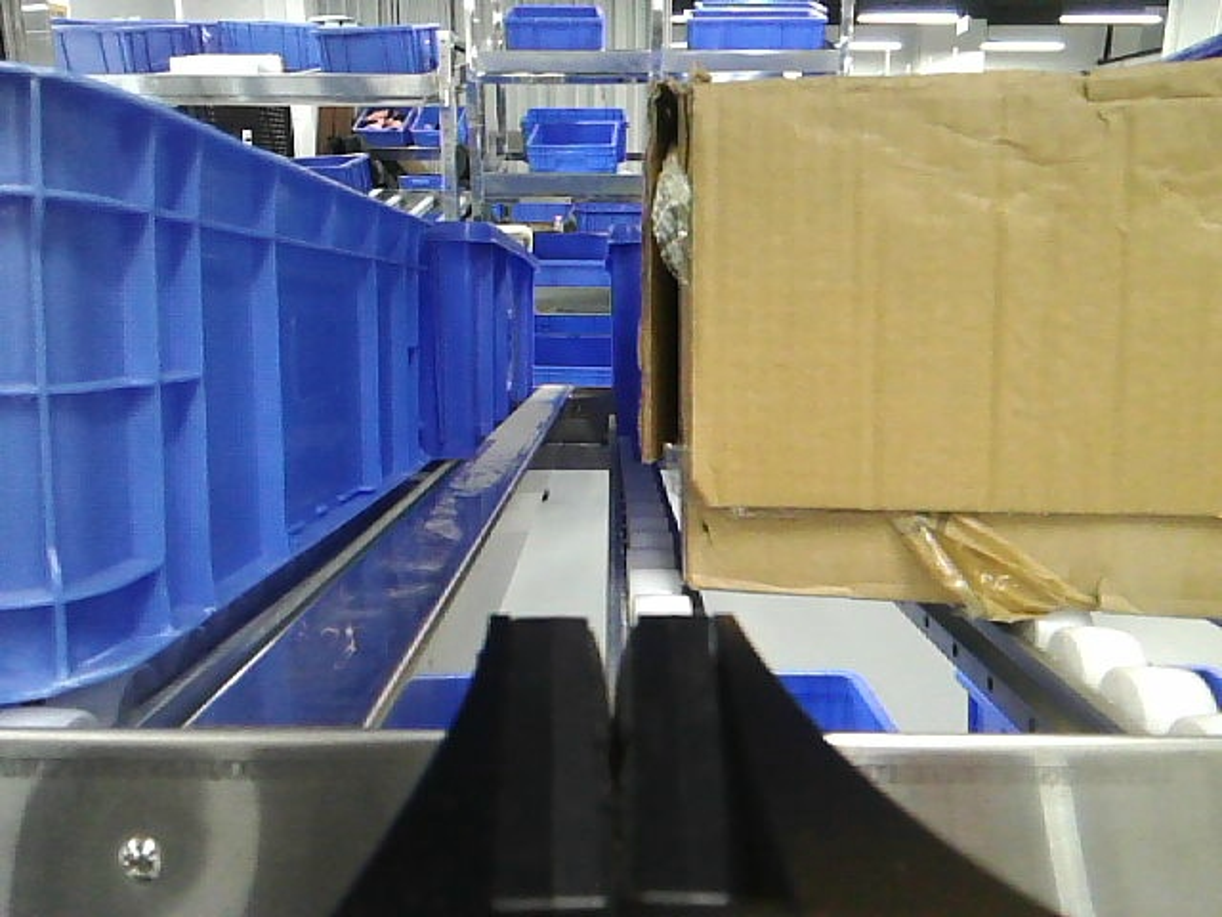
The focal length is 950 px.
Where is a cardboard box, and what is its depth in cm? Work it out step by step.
Pixel: (934, 287)
Edges: (930, 77), (930, 600)
Size in pixels = 600 - 77 = 523 px
Real size: about 18.5 cm
Depth = focal length * real size / size in pixels = 950 * 18.5 / 523 = 33.6 cm
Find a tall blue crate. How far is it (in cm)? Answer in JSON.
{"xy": [191, 365], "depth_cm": 29.8}
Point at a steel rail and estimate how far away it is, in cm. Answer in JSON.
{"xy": [191, 824], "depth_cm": 22.5}
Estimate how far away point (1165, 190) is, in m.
0.324
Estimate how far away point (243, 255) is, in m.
0.339
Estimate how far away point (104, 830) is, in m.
0.225
